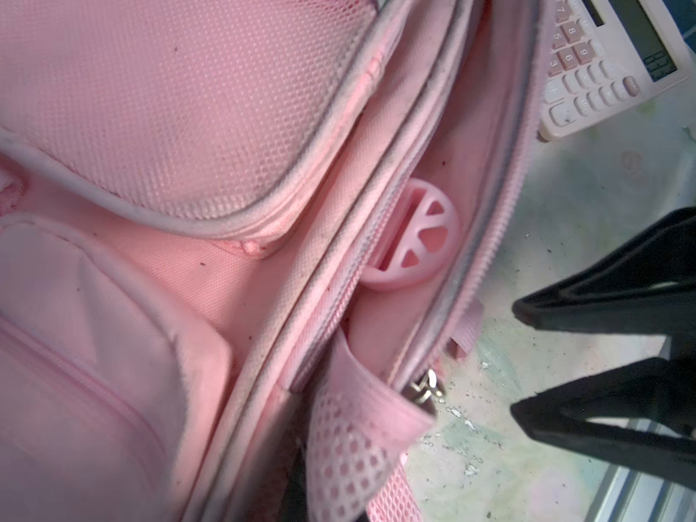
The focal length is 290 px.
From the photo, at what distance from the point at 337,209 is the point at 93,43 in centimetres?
9.0

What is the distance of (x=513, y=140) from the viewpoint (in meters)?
0.075

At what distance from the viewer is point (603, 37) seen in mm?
312

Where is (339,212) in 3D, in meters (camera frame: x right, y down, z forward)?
(-0.003, -0.011, 0.072)

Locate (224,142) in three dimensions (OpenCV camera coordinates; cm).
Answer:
(-3.3, -2.9, 7.7)

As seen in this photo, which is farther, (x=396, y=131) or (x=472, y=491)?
(x=472, y=491)

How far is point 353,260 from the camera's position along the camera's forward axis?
0.239 feet

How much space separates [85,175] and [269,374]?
0.240 feet

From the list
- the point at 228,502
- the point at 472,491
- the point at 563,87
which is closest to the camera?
the point at 228,502

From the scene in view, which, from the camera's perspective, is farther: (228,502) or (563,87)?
(563,87)

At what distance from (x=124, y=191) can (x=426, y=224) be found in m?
0.080

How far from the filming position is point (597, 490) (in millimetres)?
225

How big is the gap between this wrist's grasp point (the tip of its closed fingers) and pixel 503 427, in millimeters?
179

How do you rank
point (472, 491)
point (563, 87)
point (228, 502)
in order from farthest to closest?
point (563, 87) > point (472, 491) > point (228, 502)

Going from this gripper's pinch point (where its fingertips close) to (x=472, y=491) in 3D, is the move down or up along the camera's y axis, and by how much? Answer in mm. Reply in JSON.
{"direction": "down", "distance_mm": 86}

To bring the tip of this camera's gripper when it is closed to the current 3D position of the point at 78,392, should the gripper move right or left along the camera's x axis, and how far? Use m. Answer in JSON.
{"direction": "left", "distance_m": 0.071}

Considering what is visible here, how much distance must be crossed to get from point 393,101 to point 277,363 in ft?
0.222

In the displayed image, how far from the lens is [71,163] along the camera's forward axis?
0.077m

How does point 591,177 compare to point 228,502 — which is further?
point 591,177

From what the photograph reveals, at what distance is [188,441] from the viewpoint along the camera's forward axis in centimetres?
6.7

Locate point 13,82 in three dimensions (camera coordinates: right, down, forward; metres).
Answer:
(-0.102, -0.051, 0.083)

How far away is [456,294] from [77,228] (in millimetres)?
116

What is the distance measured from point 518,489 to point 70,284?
277mm

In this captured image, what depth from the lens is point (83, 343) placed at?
0.257 feet

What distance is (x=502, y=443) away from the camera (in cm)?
20.9

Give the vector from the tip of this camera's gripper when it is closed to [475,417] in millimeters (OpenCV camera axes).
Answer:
(98, 45, 118)

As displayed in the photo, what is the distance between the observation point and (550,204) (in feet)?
0.914
